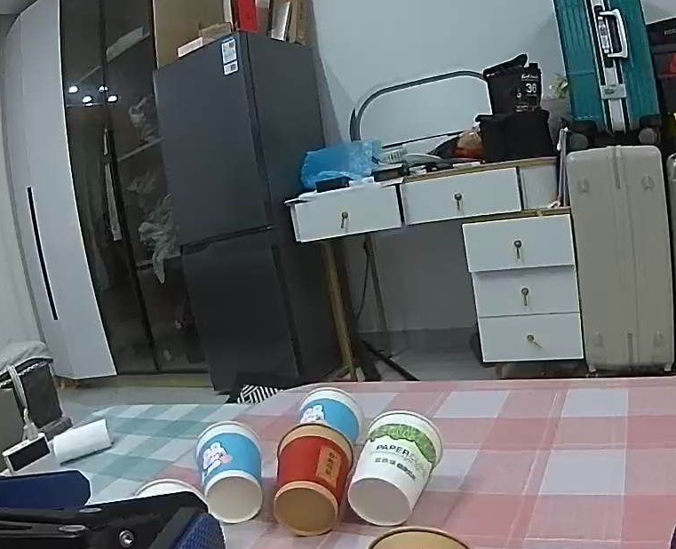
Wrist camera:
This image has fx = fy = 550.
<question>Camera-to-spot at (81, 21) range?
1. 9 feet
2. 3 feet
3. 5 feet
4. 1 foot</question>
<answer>1</answer>
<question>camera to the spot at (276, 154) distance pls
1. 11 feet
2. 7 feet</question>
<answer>2</answer>
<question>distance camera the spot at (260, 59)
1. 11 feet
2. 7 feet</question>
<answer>2</answer>
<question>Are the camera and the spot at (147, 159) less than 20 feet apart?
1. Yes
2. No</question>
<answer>1</answer>
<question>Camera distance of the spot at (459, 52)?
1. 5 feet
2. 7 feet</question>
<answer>2</answer>
